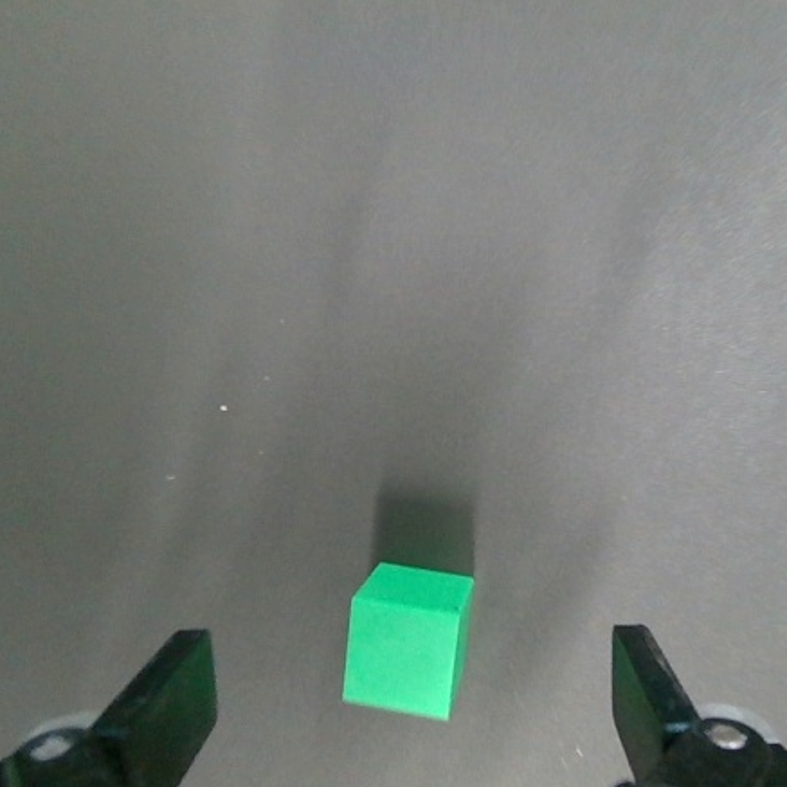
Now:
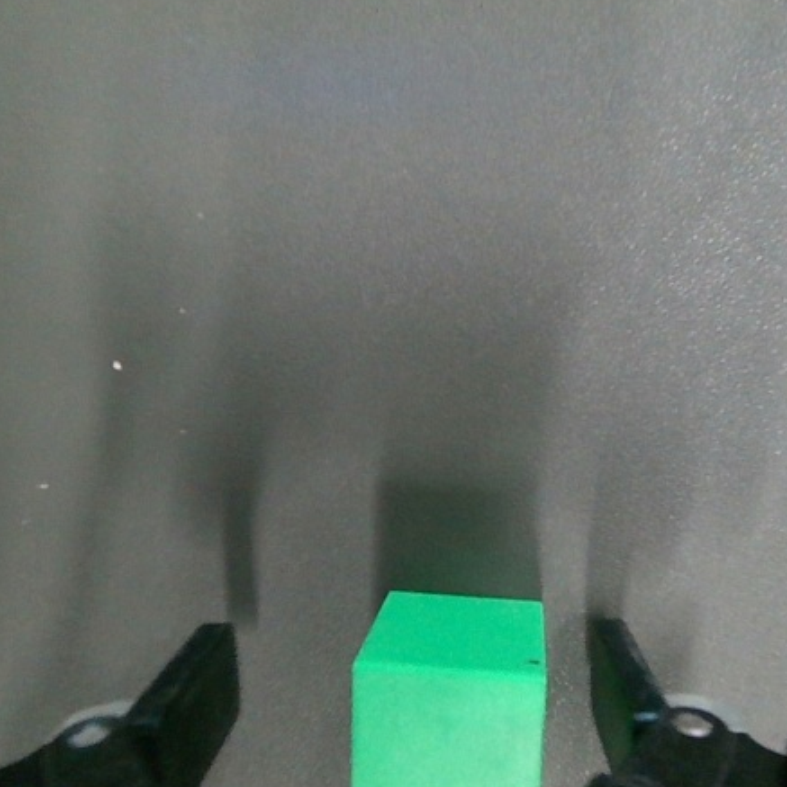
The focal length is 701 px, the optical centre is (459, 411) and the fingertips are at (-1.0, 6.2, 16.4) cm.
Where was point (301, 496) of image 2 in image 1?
[329, 497]
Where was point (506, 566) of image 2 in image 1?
[453, 553]
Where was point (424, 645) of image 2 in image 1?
[396, 593]
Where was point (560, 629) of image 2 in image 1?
[484, 595]
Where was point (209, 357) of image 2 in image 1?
[279, 407]
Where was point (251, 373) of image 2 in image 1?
[304, 418]
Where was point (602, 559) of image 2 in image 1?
[513, 553]
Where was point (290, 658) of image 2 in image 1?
[316, 599]
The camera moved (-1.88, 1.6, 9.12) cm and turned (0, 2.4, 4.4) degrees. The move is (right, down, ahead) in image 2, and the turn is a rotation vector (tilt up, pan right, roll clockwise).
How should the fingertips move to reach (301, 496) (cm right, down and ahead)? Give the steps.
Same point in image 1: (329, 497)
Lens distortion: small, but there's too little parallax to triangulate reliably
Estimated depth ≈ 15.7 cm
Right of the camera = (x − centre x) × depth / focal length = (301 − 459) × 15.7 / 701 = -3.5 cm
Down from the camera = (y − centre y) × depth / focal length = (496 − 411) × 15.7 / 701 = 1.9 cm
Offset = (right, down, depth) − fingertips = (-3.5, 1.9, 15.7) − (-1.0, 6.2, 16.4) = (-2.5, -4.3, -0.7) cm
Would closing now pinch that exact spot? no
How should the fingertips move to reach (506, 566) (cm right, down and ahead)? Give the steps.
Same point in image 1: (453, 553)
Lens distortion: small
With the camera's turn undone = (453, 553) rotated by (0, -2.4, -4.4) degrees = (435, 554)
Shift in x = 435 − 506 = -71 px
Pixels from centre = 435 − 459 = -24 px
Depth = (focal length × move right − pixels from centre × move ahead) / shift = (701 × (-1.88) − (-24) × 9.12) / (-71) = (-1317.88 − (-218.88)) / (-71) = -1099 / (-71) = 15.5 cm
Right of the camera = (x − centre x) × depth / focal length = (506 − 459) × 15.5 / 701 = 1.0 cm
Down from the camera = (y − centre y) × depth / focal length = (566 − 411) × 15.5 / 701 = 3.4 cm
Offset = (right, down, depth) − fingertips = (1.0, 3.4, 15.5) − (-1.0, 6.2, 16.4) = (2.0, -2.8, -0.9) cm
Would closing now pinch that exact spot? no
